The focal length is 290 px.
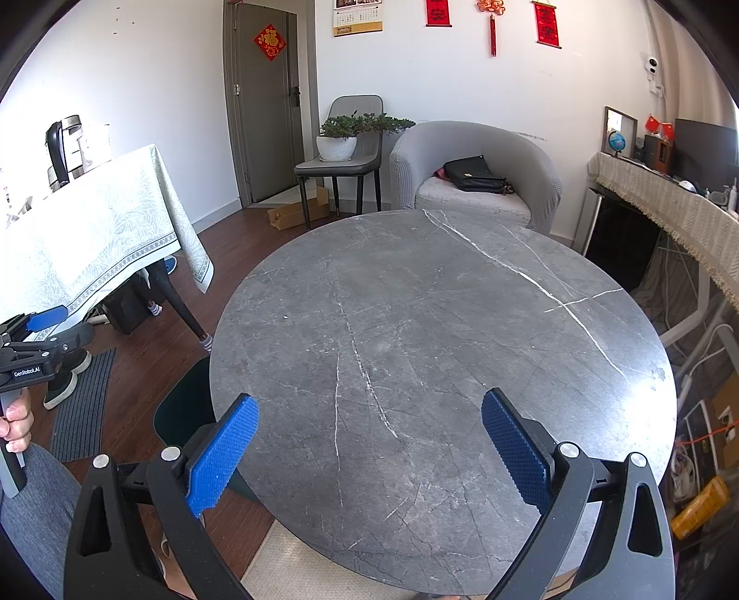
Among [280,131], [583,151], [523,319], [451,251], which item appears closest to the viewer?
[523,319]

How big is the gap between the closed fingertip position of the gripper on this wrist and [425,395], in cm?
6.3

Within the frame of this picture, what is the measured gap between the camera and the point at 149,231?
0.503 meters

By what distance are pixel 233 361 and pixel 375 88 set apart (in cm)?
175.8

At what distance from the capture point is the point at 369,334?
22.4cm

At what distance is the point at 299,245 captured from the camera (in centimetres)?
35.3

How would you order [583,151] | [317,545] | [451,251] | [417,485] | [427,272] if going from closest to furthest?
[317,545] → [417,485] → [427,272] → [451,251] → [583,151]

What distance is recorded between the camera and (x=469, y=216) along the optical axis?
0.430m

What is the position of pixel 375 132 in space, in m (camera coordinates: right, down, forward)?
(0.038, -1.006, 1.370)

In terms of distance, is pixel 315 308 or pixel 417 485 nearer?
pixel 417 485

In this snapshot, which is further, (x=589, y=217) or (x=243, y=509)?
(x=589, y=217)

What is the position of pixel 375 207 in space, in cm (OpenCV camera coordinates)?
(4.5, -68.5, 179.4)

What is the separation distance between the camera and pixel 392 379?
190 mm

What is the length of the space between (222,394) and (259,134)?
2610 mm

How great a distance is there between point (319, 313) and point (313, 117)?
6.121 feet

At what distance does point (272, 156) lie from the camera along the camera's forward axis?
2264 millimetres

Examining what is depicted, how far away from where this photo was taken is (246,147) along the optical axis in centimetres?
197.5

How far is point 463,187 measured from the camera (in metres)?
1.106

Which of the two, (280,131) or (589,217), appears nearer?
(589,217)

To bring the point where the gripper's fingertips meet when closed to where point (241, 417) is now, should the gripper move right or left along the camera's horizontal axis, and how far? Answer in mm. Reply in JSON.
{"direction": "left", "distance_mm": 50}

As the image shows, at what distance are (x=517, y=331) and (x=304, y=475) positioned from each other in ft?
0.652

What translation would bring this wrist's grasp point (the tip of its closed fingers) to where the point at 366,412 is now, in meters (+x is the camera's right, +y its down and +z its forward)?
(-0.003, 0.027, 0.041)

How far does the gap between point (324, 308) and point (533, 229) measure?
3.414ft

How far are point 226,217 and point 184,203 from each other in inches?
17.45

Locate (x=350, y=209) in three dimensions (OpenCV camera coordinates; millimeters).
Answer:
(-129, -703, 1877)

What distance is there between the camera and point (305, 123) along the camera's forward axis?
7.880 feet

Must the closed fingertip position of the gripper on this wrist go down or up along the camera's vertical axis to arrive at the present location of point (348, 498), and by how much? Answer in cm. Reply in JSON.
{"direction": "down", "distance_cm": 6.3}
